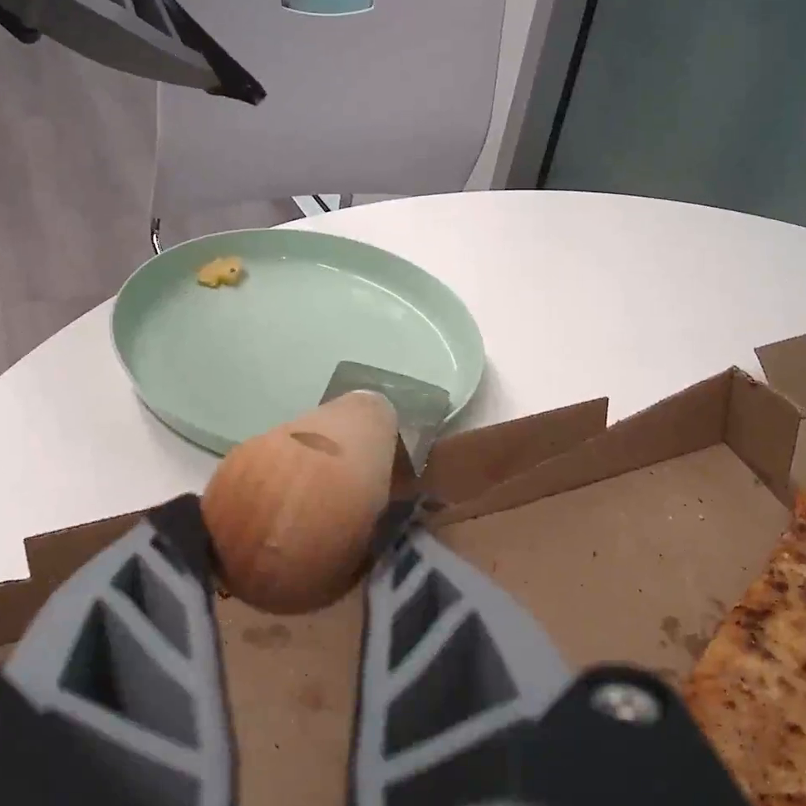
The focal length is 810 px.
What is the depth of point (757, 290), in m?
0.519
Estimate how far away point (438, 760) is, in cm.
6.7
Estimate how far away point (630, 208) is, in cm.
60.0
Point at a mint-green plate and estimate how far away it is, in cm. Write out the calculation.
Pixel: (269, 341)
Endpoints: (116, 350), (477, 328)
Apparent size = √((477 − 116)² + (350 − 328)²) = 362 px
Real size ≈ 18.4 cm
Depth = focal length × real size / apparent size = 810 × 18.4 / 362 = 41.2 cm
